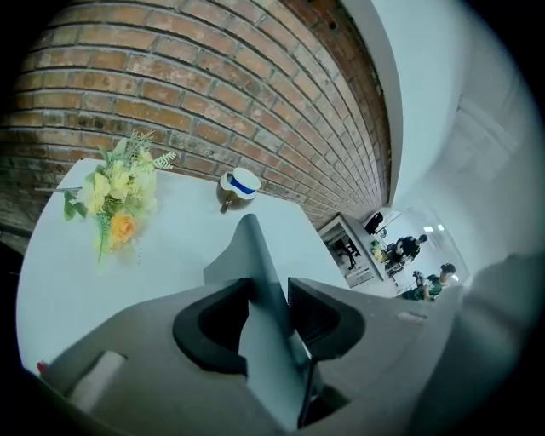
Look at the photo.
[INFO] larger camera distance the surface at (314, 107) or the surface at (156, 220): surface at (314, 107)
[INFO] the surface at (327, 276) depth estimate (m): 0.388
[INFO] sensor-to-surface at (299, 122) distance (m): 0.408
